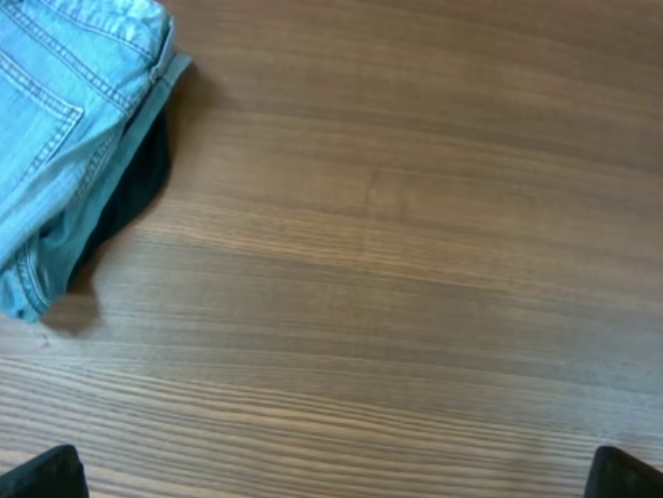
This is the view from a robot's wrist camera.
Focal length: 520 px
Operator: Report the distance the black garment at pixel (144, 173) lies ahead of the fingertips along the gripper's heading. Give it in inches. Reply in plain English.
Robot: Along the tool axis, the black garment at pixel (144, 173) sits beyond the tool tip by 15.1 in.
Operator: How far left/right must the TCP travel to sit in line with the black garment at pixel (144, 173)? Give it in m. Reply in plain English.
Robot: The lateral move that lines the hand up with the black garment at pixel (144, 173) is 0.173 m left.
